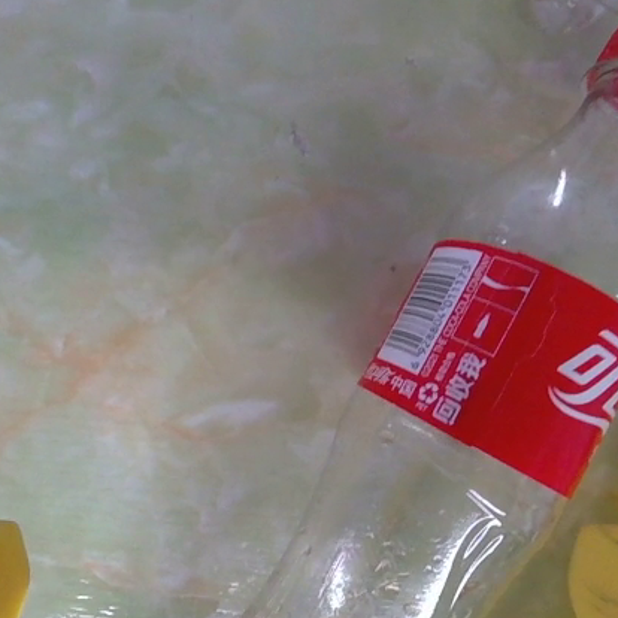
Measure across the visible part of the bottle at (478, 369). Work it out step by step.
Actual size ≈ 5.6 cm
Edge pixels: (394, 324), (601, 436)
Size in the image = √((601 - 394)² + (436 - 324)²) = 235 px
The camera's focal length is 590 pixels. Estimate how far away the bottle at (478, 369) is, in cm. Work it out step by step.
Distance = focal length × actual size / size in the image = 590 × 5.6 / 235 = 14.1 cm
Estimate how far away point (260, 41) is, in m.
0.182
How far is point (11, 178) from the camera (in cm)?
17.6
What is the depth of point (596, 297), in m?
0.134
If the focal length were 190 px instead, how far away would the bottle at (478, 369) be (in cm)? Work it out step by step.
Distance = focal length × actual size / size in the image = 190 × 5.6 / 235 = 4.5 cm
